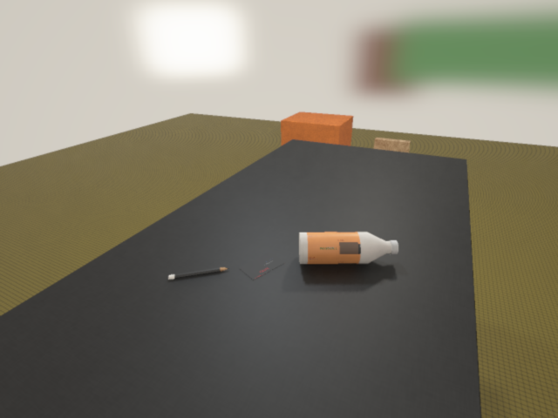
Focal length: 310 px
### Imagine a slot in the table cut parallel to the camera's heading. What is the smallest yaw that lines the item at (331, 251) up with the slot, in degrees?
about 89°

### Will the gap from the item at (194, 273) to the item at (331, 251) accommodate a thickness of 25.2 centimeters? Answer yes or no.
no

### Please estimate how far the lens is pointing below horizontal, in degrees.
about 28°

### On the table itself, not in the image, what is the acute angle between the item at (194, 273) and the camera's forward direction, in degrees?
about 78°

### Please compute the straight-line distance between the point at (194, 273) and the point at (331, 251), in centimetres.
about 28.3 centimeters

